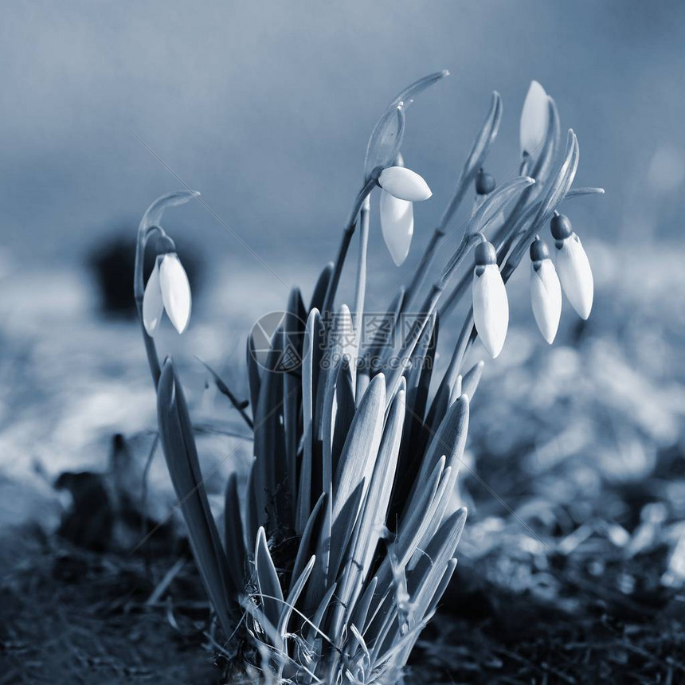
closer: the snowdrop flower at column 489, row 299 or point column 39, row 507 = snowdrop flower at column 489, row 299
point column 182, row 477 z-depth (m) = 0.267
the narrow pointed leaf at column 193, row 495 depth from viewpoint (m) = 0.270
